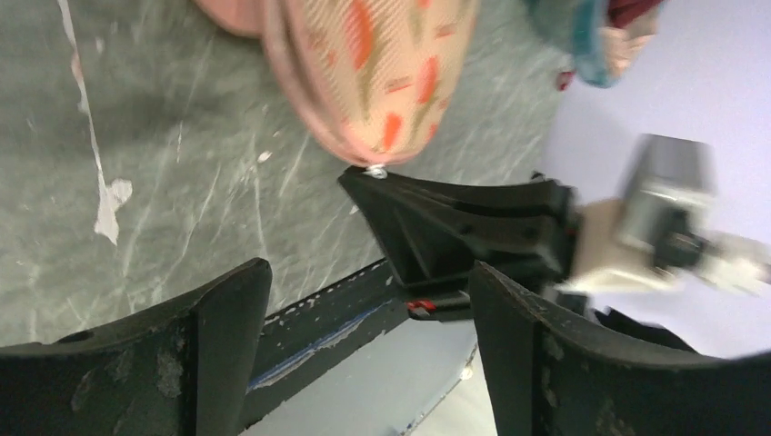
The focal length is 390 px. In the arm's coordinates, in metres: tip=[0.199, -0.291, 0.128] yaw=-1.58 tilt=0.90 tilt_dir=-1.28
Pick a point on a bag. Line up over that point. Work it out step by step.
Bag: pixel (367, 54)
Going straight down, the gripper lands at: (206, 165)
Error right in the picture ≈ 0.069 m
Error up in the picture ≈ 0.054 m
Picture right, in the arm's axes = (cos(yaw), sin(yaw)) = (cos(-1.58), sin(-1.58)) = (-0.009, -1.000)
Picture up, in the arm's axes = (-sin(yaw), cos(yaw)) = (1.000, -0.009)
Move = error right × picture right + error up × picture up = 0.069 × (-0.009, -1.000) + 0.054 × (1.000, -0.009) = (0.053, -0.069) m
Goal = tip + move = (0.199, -0.291) + (0.053, -0.069) = (0.252, -0.360) m
Length of the move = √(0.053² + (-0.069)²) = 0.087 m
Lined up to begin with (within 0.02 m)? 0.087 ≥ 0.02, so no
